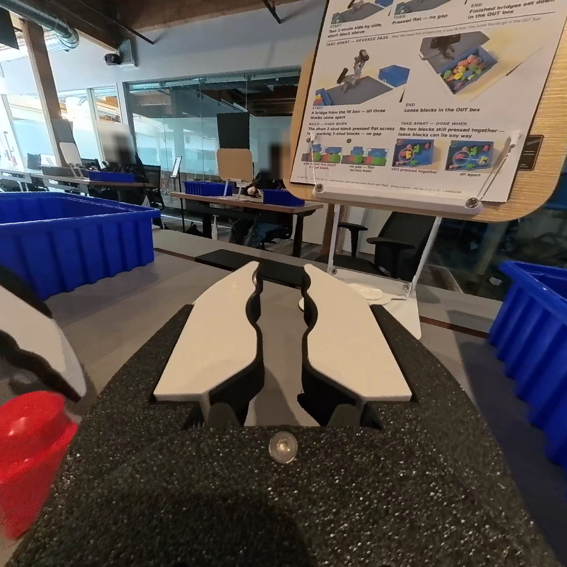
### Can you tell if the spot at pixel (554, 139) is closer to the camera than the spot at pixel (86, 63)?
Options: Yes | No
Yes

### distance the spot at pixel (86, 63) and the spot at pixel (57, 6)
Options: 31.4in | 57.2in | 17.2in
57.2in

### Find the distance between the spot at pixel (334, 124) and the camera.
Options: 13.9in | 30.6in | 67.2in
13.9in

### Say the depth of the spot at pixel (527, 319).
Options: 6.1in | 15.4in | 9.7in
9.7in

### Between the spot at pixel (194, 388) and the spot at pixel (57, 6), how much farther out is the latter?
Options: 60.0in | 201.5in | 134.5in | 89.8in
134.5in

